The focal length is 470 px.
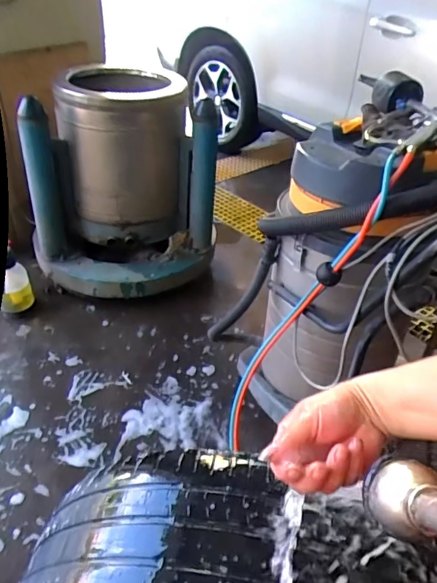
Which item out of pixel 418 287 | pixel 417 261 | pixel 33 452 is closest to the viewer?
pixel 417 261

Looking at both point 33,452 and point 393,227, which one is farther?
point 33,452

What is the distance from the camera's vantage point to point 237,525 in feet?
1.803

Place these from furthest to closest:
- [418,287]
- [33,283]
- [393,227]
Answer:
1. [33,283]
2. [418,287]
3. [393,227]

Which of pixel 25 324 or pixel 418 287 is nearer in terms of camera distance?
pixel 418 287

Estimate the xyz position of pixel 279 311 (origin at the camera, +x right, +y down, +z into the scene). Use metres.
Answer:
(0.172, 0.056, 1.312)

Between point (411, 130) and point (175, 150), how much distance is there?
95.7 cm

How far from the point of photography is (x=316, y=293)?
1.195 meters

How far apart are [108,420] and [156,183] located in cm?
88.8

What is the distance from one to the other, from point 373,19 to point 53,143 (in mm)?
1664

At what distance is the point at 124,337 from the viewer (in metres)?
1.826

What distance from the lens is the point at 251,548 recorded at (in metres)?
0.528

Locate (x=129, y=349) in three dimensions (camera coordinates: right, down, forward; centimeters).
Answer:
(-34.2, 22.2, 178.7)

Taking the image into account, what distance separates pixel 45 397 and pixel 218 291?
40.93 inches

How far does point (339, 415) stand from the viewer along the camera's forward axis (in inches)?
16.82

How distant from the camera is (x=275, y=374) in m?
1.511

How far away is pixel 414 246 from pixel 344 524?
0.633 m

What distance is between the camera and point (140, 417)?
155.5 centimetres

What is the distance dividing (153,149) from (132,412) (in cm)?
94.3

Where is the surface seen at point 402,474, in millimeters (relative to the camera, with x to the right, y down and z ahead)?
(149, 148, 378)

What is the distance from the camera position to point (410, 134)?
103.4cm

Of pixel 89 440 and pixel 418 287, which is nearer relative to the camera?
pixel 418 287

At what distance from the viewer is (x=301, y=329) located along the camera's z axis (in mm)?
1313
